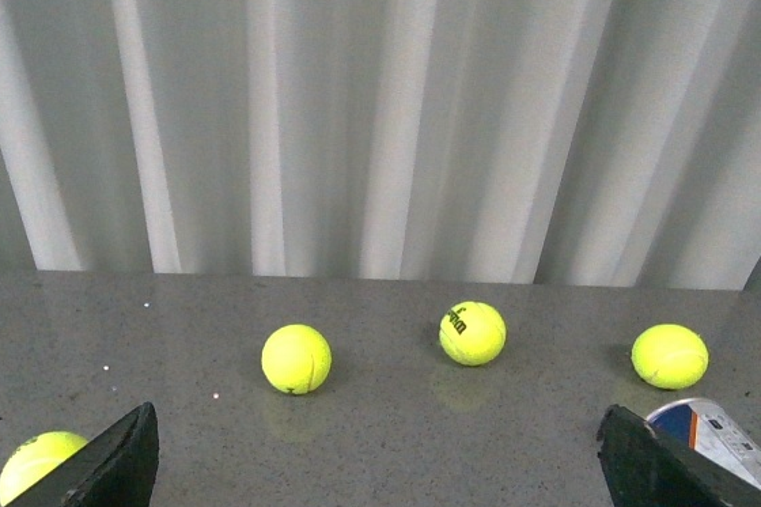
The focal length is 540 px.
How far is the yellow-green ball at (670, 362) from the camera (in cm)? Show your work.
Real size ≈ 6.7 cm
Edges: (670, 324), (670, 389)
Apparent size = 389 - 324 = 65 px
Distance from the camera = focal length × real size / apparent size = 540 × 6.7 / 65 = 55.7 cm
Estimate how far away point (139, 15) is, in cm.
55.6
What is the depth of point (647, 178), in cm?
66.3
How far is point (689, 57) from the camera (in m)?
0.591
